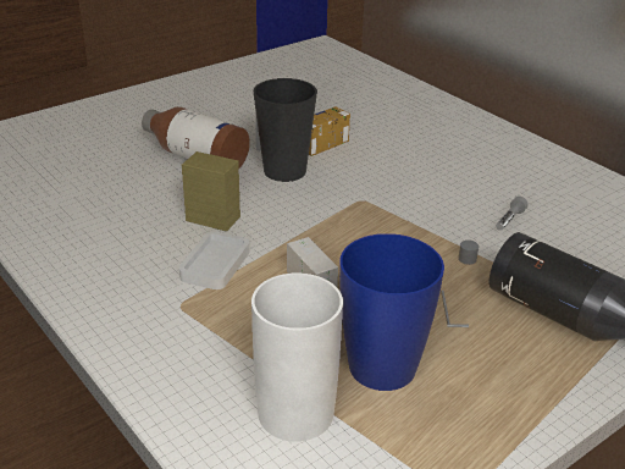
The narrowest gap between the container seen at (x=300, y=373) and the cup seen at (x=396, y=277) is 1.8 centimeters.
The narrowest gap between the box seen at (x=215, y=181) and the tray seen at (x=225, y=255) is 2.2 centimeters.
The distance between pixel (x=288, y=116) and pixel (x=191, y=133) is 13.6 centimeters.
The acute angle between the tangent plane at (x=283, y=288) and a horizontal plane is 90 deg.
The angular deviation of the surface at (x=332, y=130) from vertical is 0 deg.
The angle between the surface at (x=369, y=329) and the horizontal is 85 deg.
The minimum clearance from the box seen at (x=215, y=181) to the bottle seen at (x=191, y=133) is 6.4 centimeters.
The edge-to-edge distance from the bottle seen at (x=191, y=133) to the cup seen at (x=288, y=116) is 1.9 centimeters.
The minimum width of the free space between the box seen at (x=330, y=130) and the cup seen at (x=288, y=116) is 2.0 centimeters.
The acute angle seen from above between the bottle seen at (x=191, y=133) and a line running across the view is 34 deg.
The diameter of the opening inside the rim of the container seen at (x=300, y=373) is 6.6 centimeters.
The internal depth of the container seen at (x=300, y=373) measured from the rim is 11.9 centimeters.
